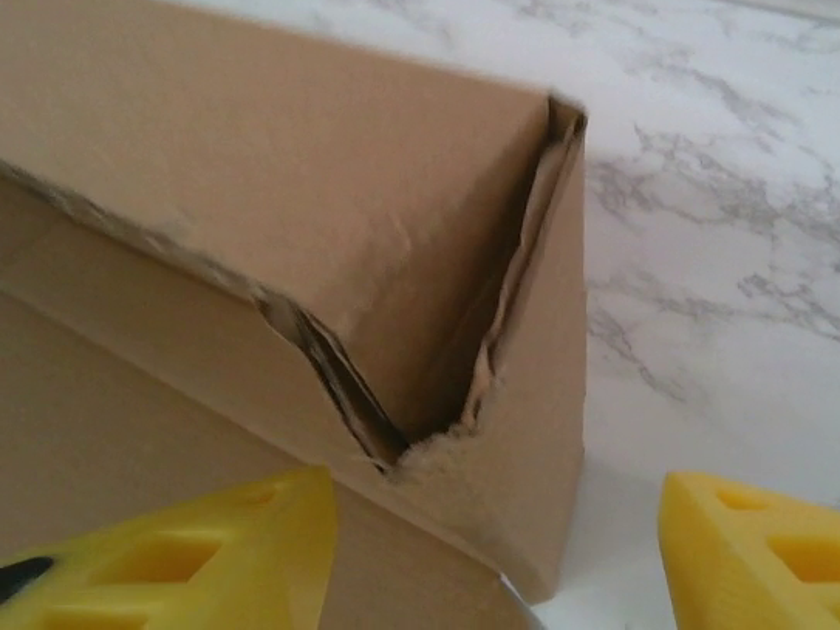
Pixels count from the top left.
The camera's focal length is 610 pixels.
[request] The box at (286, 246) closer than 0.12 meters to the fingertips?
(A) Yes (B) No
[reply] (A) Yes
